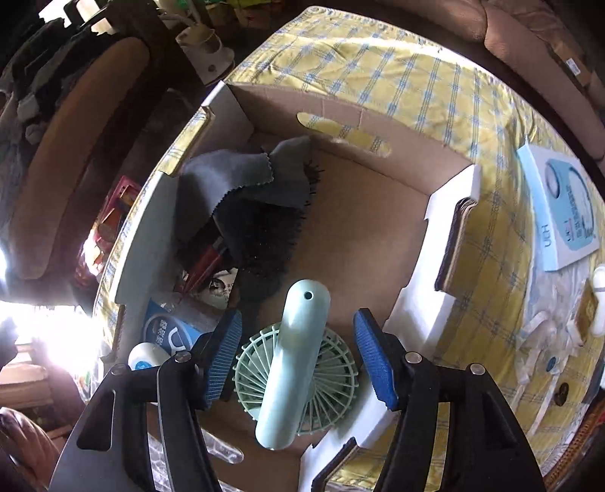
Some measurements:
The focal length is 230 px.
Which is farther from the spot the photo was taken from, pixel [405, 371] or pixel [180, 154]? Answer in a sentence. Of pixel [405, 371] and pixel [180, 154], the one sitting further away is pixel [180, 154].
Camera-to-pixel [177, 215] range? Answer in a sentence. The distance between the lens and pixel [177, 215] is 150mm.
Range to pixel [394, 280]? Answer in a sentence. In this image, the depth of pixel [394, 280] is roughly 153mm.
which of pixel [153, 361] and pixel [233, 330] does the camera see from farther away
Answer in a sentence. As for pixel [153, 361] and pixel [233, 330], the farther away is pixel [153, 361].
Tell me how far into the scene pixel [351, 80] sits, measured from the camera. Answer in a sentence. In camera coordinates, pixel [351, 80] has a depth of 186mm.
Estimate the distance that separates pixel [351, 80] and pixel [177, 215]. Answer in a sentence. The distance separating pixel [351, 80] and pixel [177, 215] is roughly 209mm.
